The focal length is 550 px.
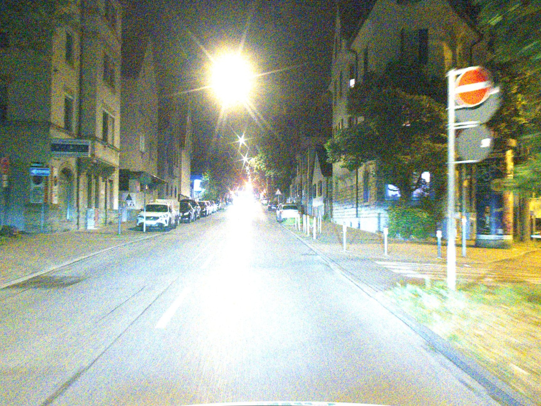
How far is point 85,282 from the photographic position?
1088cm

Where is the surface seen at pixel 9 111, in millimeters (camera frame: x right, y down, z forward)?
(-11073, -3704, 23079)

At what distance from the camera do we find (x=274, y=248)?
1872 cm

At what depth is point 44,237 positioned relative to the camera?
21.9 meters

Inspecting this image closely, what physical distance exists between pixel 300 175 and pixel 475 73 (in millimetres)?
64156

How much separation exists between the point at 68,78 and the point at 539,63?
23454mm

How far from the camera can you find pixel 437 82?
26032 mm

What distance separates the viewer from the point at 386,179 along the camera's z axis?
92.1 feet

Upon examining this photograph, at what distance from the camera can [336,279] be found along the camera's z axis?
37.0 feet

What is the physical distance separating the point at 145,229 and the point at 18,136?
721 centimetres

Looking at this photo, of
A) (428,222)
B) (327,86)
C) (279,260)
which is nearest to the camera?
(279,260)

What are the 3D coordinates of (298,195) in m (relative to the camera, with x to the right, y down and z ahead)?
(3.96, -1.04, 77.62)

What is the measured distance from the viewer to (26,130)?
2308cm

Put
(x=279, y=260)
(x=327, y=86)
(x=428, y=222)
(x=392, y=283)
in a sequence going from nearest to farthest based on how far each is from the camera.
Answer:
(x=392, y=283) < (x=279, y=260) < (x=428, y=222) < (x=327, y=86)

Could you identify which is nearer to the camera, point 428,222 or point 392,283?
point 392,283

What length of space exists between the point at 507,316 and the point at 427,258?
8972mm

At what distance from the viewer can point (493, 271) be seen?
14.0 metres

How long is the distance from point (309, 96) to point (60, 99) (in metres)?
44.1

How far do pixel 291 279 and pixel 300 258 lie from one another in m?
4.55

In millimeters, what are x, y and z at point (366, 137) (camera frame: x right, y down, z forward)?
(3823, -2480, 21902)

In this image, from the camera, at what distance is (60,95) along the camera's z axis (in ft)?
79.3

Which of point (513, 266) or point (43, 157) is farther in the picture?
point (43, 157)
